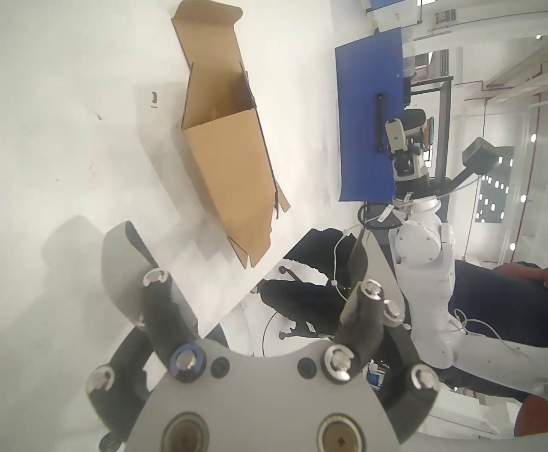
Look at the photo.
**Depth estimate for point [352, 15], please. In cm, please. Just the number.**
301.7

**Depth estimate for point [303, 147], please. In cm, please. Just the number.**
36.4

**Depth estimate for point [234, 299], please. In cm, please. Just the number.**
23.5

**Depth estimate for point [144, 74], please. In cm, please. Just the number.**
13.9

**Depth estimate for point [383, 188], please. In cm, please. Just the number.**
55.1

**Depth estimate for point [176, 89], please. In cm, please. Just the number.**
16.0

